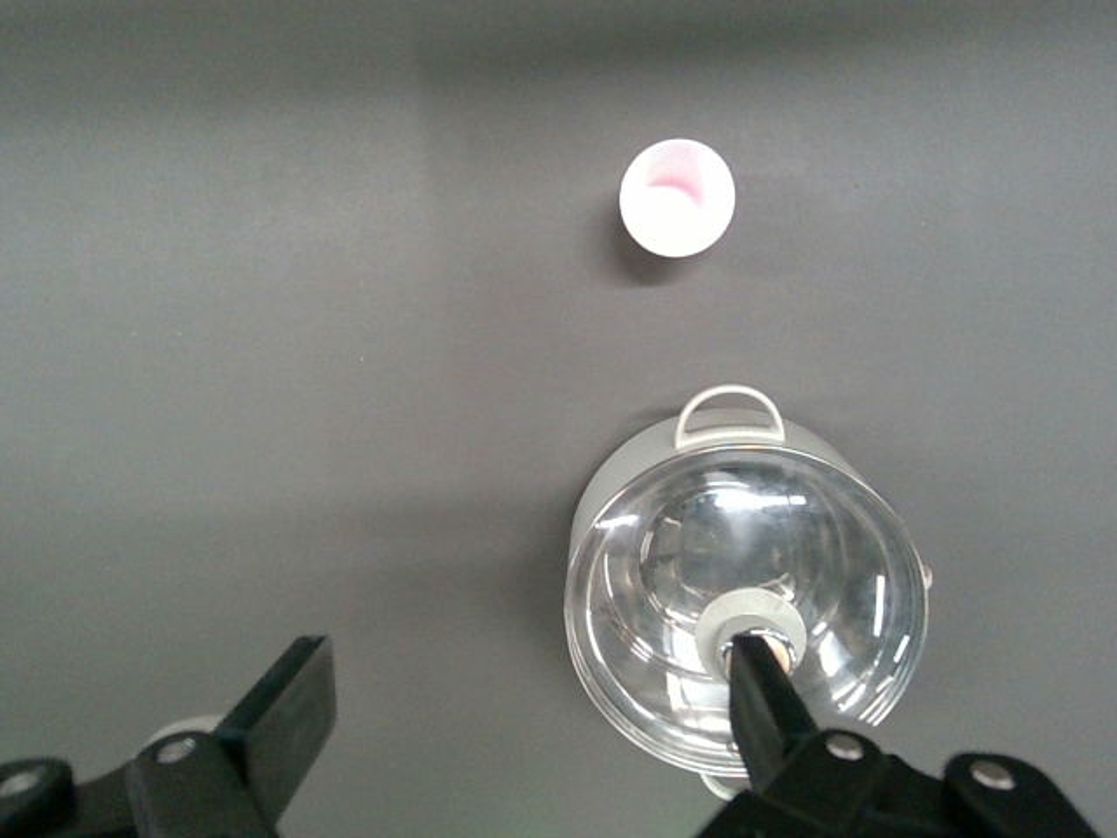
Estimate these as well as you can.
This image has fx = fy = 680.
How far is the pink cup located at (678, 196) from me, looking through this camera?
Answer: Close to 52.4 centimeters.
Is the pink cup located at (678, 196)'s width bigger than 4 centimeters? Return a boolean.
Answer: True
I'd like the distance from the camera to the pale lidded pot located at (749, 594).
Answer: Somewhere near 42.1 centimeters.
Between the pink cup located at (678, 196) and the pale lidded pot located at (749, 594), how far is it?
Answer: They're about 30.3 centimeters apart.
